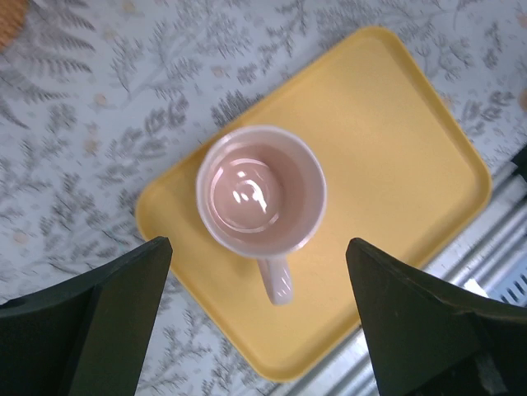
Q1. Robot, how far forward along the tool axis is the woven coaster at [13, 28] from your fingertips?
A1. 20.0 centimetres

Q2. Where is the woven coaster at [13, 28] left-right relative to the gripper fingers, and how far?
A2. 20.6 centimetres to the left

Q3. Compute the distance from the fingertips to the glossy pale pink cup at [260, 181].
A3. 14.8 centimetres

